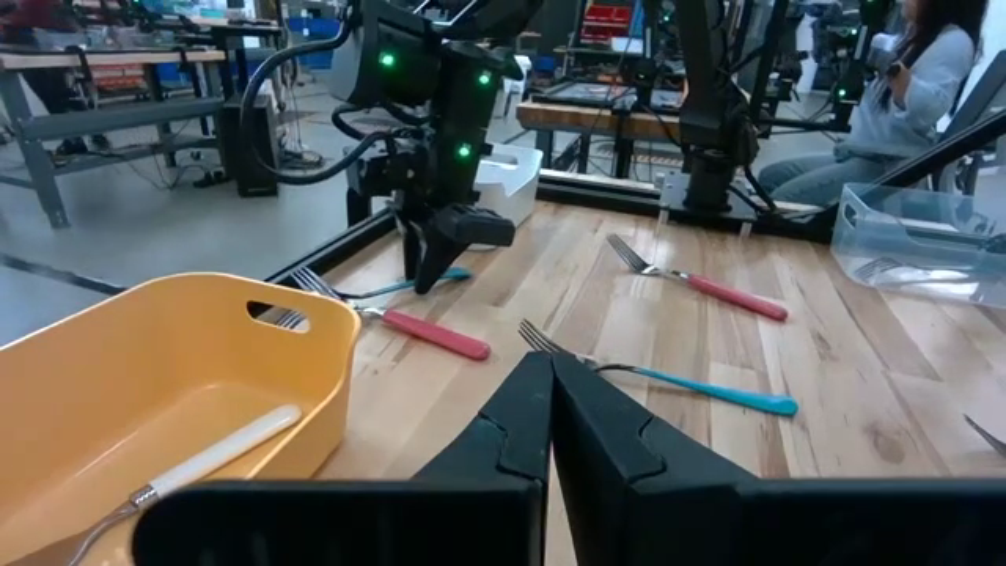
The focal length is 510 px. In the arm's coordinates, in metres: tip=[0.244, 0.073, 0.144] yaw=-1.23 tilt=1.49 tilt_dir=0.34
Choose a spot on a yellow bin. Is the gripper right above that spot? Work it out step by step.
Yellow bin: at (159, 370)
Going straight down, the gripper lands: below the picture
Gap right in the picture ~ -0.216 m
Gap up in the picture ~ 0.166 m
Picture right, in the arm's axes = (cos(yaw), sin(yaw)) = (cos(-1.23), sin(-1.23)) = (0.334, -0.942)
Picture up, in the arm's axes = (-sin(yaw), cos(yaw)) = (0.942, 0.334)
Move = gap right * picture right + gap up * picture up = -0.216 * (0.334, -0.942) + 0.166 * (0.942, 0.334) = (0.084, 0.259) m
Goal = tip + move = (0.244, 0.073) + (0.084, 0.259) = (0.328, 0.332) m
Distance to move = sqrt(0.084**2 + 0.259**2) = 0.272 m
Lined up (within 0.02 m)? 0.272 >= 0.02, so no
